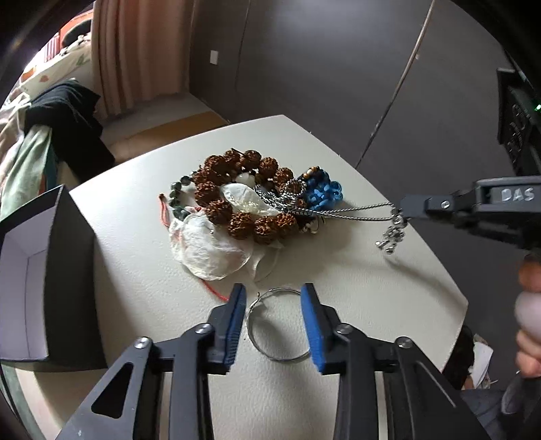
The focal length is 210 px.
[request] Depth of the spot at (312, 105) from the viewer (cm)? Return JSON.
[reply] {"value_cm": 58.6}
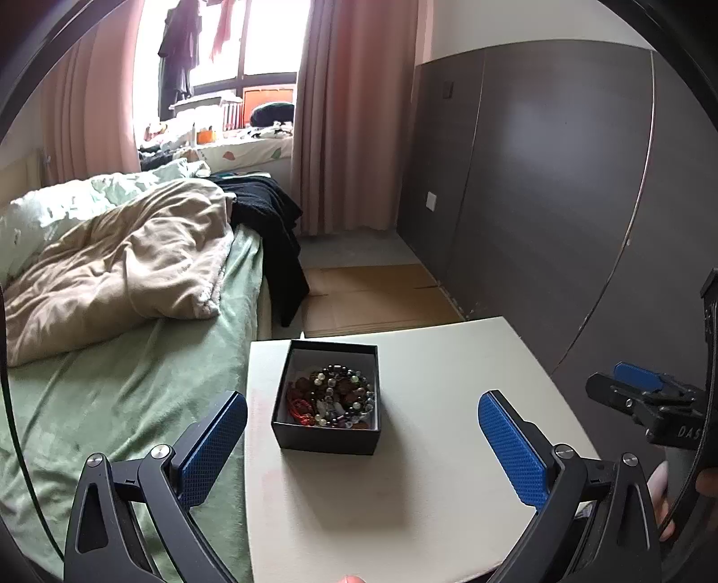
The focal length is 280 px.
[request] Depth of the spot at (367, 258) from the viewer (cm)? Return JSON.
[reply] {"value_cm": 153.6}
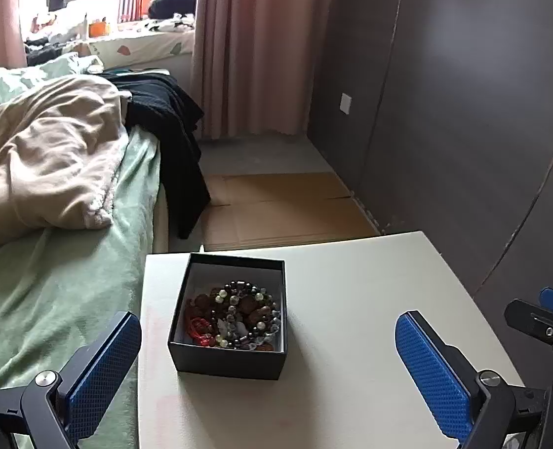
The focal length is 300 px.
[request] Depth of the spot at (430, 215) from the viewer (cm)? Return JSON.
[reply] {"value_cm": 89.3}
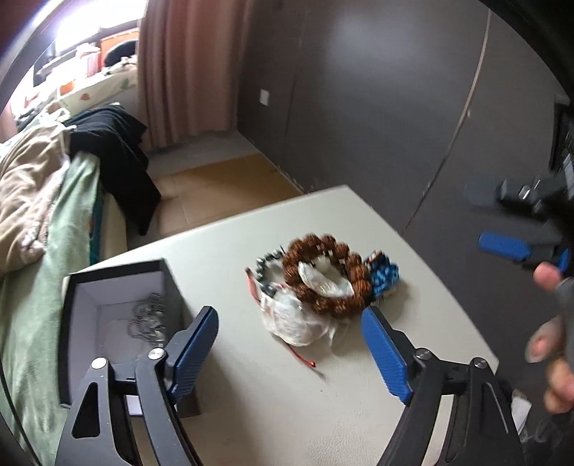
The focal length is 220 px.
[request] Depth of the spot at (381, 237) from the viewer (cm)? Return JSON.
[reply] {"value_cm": 27.3}
